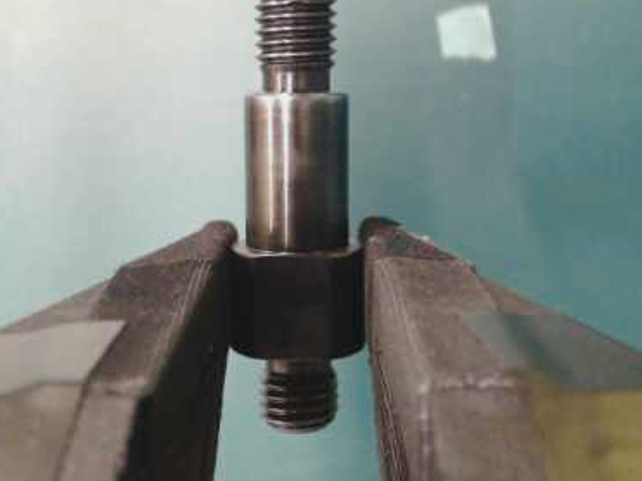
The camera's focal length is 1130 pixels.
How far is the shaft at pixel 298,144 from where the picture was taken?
6.1 inches
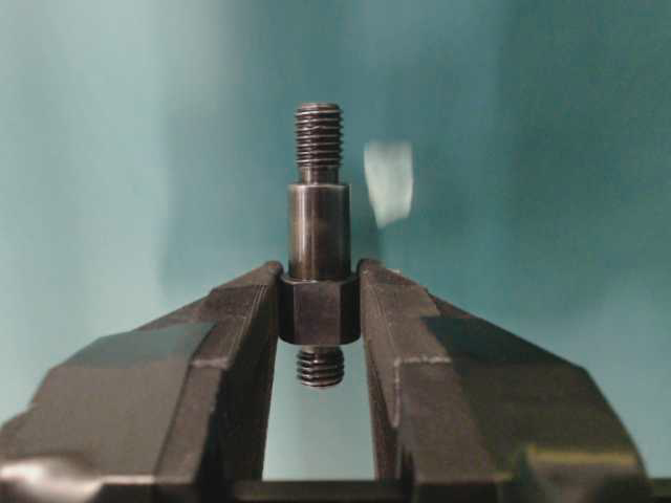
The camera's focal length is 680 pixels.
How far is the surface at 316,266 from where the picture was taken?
6.1 inches
